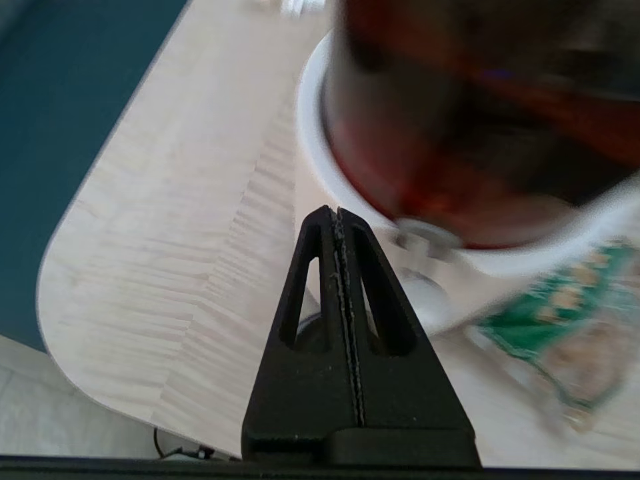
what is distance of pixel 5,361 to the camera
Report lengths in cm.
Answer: about 118.9 centimeters
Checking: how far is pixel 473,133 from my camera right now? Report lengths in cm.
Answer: about 15.0 centimeters
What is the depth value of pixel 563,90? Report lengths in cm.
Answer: about 12.9 centimeters
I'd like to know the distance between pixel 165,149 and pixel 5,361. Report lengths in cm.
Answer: about 110.1 centimeters
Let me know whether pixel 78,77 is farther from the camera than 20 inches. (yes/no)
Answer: yes
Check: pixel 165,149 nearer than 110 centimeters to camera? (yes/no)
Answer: yes
